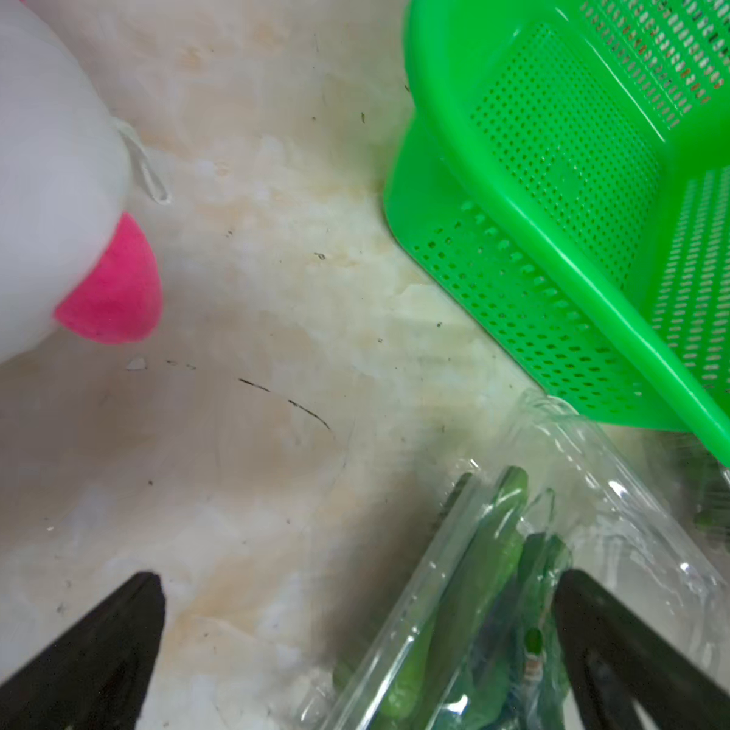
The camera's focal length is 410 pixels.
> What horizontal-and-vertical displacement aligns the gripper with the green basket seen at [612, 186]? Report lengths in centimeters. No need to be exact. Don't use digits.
right: twenty-one centimetres, up: six centimetres
